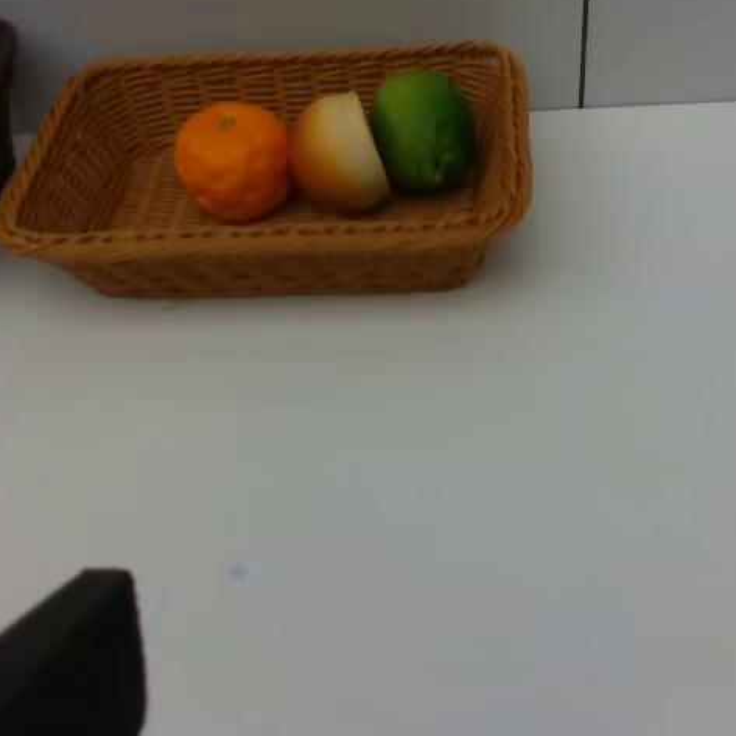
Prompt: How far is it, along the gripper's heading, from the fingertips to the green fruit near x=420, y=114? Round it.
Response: about 44 cm

